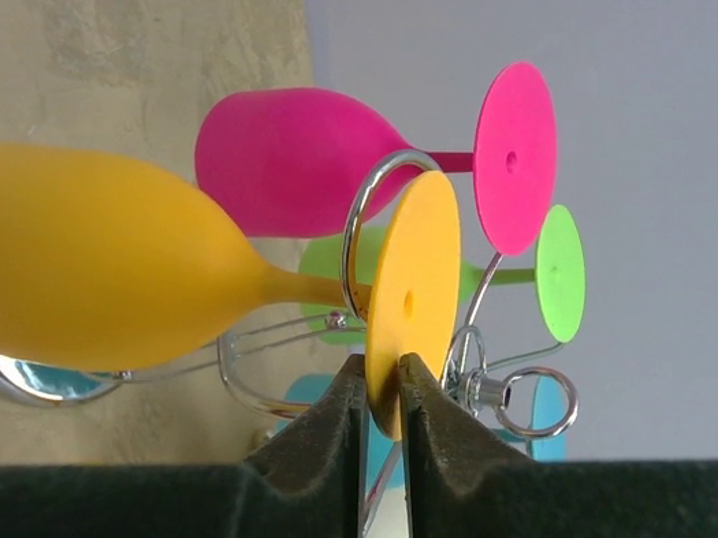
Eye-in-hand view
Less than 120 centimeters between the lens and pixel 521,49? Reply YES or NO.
YES
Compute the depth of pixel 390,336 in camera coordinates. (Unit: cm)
14.0 centimeters
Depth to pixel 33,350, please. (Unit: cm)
16.0 centimeters
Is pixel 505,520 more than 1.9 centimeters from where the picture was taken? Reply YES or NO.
YES
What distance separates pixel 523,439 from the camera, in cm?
21.4 centimeters
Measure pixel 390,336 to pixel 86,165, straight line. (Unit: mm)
110 millimeters
